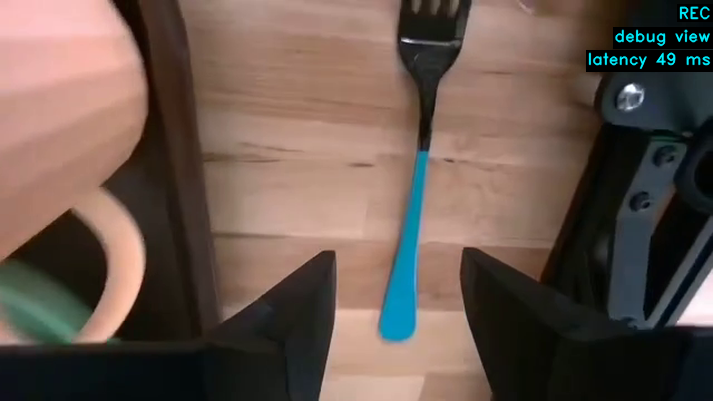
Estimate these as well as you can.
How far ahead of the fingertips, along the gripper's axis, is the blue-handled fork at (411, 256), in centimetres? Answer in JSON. {"result_cm": 5.9}
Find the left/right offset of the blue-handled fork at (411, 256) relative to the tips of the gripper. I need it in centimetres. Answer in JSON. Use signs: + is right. {"right_cm": 1.2}
